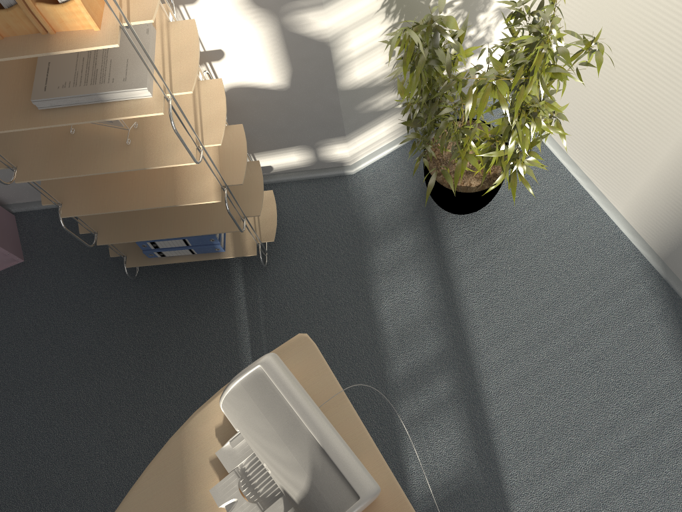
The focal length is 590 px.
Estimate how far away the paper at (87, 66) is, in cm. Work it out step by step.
Edges: (35, 72), (154, 59)
True size ≈ 31.1 cm
Size in pixels = √((154 - 35)² + (72 - 59)²) = 120 px
Distance from the camera = focal length × true size / size in pixels = 590 × 31.1 / 120 = 152.9 cm
